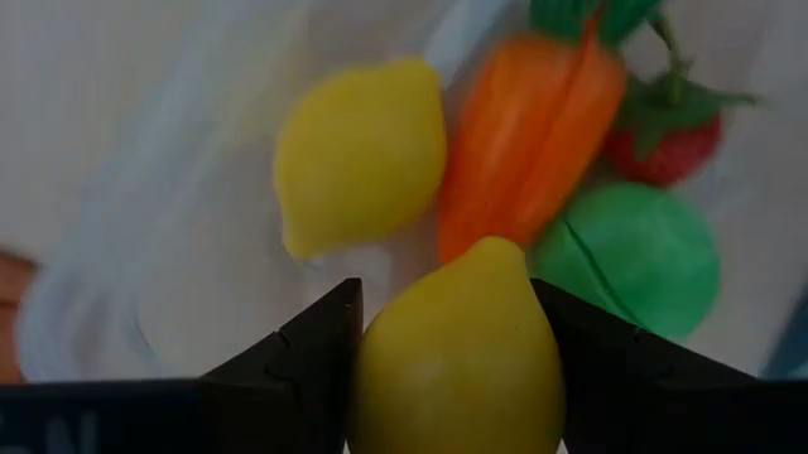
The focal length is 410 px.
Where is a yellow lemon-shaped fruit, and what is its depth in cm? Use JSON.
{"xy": [360, 158], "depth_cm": 9.9}
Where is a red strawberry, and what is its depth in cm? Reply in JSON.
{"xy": [686, 149], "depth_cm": 10.7}
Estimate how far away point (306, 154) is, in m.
0.102
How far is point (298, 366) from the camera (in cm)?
6.2
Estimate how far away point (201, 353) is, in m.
0.157
